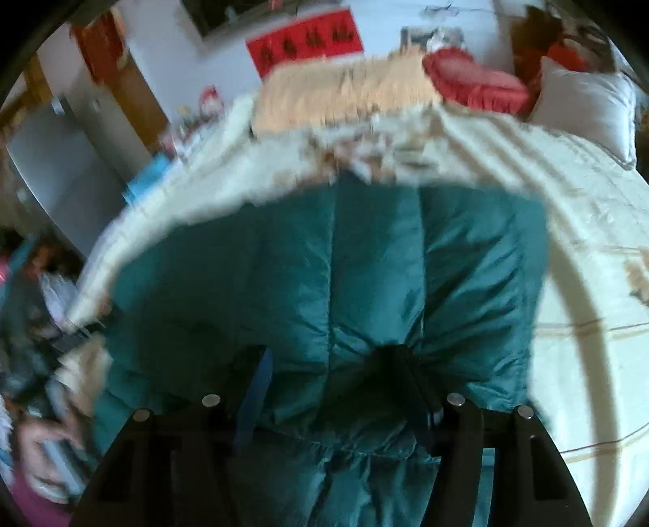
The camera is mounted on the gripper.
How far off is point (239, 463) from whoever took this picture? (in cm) Roughly 11.7 centimetres.
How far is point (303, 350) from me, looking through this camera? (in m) Looks like 0.148 metres.
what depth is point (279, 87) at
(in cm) Its depth is about 68.0 centimetres.
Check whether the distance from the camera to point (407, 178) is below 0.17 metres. Nope.
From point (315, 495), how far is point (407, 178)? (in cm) The distance is about 31.7 centimetres.
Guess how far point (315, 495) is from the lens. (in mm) Close to 101 millimetres.
